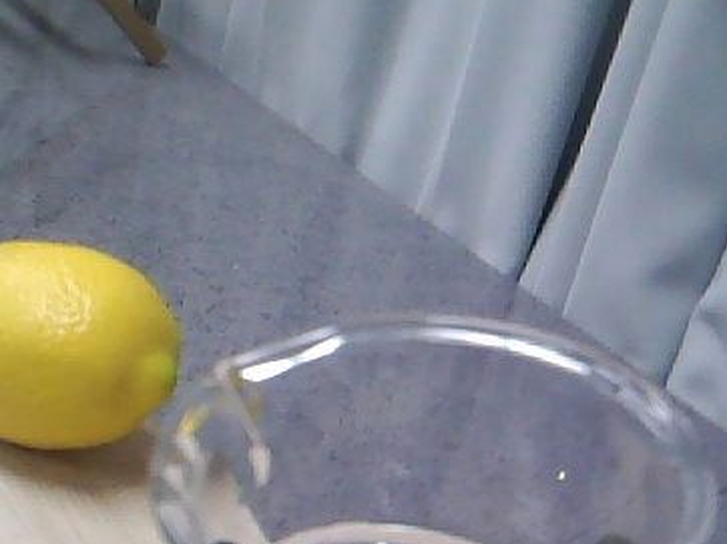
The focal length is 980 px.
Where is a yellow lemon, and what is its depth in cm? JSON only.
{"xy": [47, 340], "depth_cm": 29.2}
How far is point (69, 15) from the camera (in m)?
0.872
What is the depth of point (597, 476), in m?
0.103
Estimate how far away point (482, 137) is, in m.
0.661
